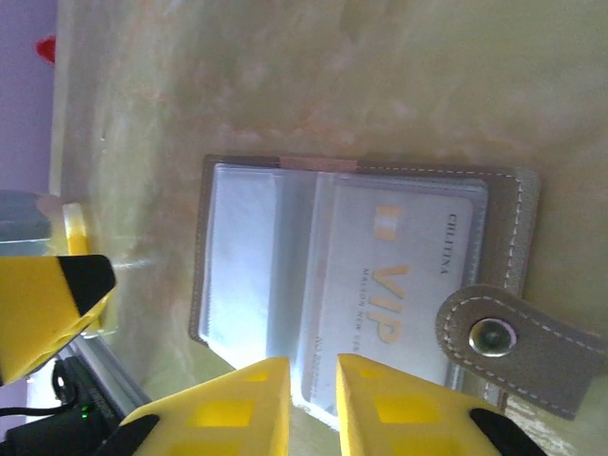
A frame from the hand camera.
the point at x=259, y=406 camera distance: 6.7 centimetres
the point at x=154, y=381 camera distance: 26.1 centimetres
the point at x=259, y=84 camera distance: 17.8 centimetres
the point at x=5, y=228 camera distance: 32.1 centimetres
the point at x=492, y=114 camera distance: 10.7 centimetres
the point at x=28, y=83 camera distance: 48.6 centimetres
